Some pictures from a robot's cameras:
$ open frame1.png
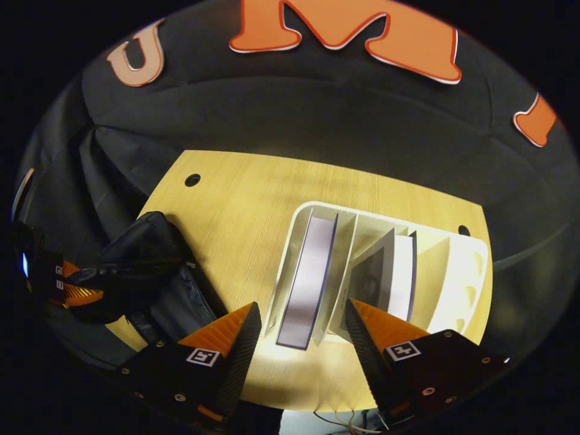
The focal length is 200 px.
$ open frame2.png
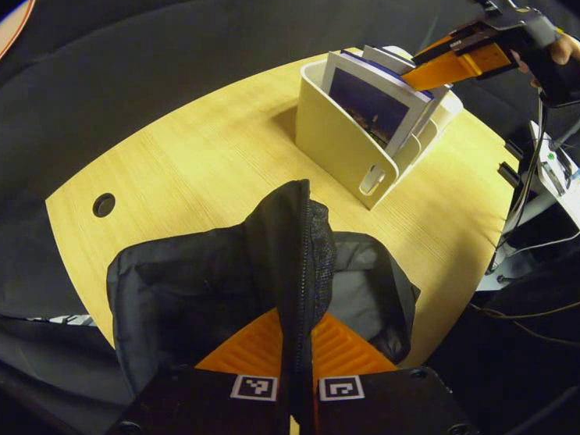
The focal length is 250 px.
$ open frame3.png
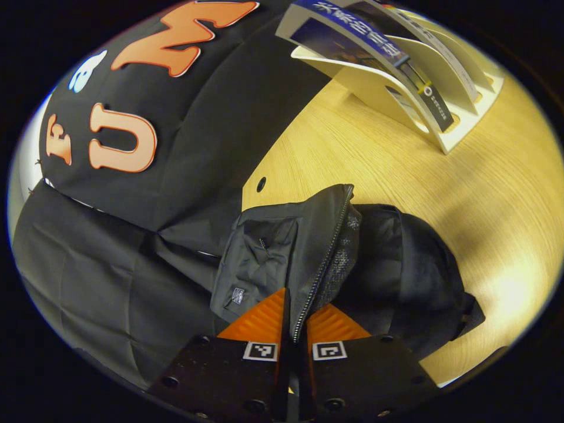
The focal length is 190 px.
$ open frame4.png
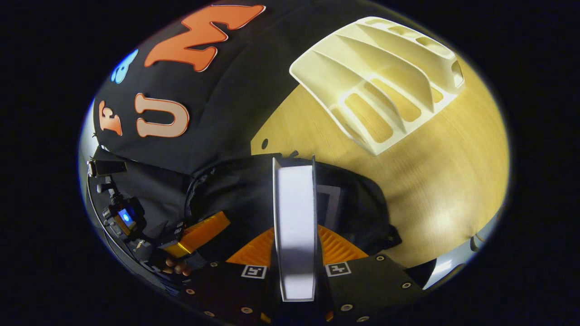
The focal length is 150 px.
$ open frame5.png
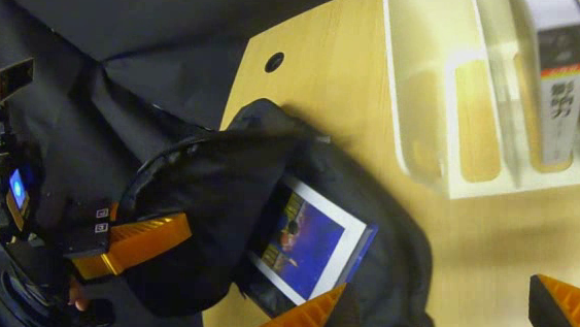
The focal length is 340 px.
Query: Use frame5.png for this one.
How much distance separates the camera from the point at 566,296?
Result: 8.5 centimetres
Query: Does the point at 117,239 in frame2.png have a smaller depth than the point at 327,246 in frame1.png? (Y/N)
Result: N
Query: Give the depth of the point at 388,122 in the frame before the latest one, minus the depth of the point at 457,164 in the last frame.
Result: -9.5 centimetres
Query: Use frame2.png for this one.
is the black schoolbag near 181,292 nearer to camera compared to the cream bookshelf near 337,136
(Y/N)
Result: Y
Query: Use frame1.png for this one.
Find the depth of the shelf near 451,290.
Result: 20.7 centimetres
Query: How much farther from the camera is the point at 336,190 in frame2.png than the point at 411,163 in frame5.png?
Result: 19.8 centimetres
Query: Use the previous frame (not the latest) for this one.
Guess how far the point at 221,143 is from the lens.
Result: 73.3 centimetres
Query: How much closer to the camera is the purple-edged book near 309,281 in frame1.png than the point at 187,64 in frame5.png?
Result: 74.4 centimetres
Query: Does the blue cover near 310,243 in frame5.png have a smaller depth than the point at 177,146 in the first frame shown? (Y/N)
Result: Y
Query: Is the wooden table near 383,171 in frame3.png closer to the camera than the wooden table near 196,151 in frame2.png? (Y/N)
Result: Y
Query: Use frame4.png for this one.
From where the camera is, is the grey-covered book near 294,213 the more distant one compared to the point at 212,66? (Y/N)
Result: N
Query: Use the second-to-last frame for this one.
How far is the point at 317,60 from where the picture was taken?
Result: 24.2 centimetres
